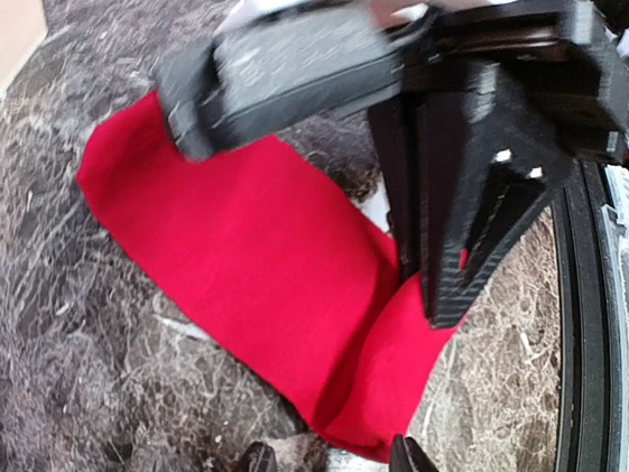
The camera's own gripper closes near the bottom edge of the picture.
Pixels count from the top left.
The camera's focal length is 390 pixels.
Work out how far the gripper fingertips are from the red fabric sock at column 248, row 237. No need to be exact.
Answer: approximately 8cm
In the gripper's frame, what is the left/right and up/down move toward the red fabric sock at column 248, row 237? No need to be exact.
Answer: left by 3cm / up by 3cm
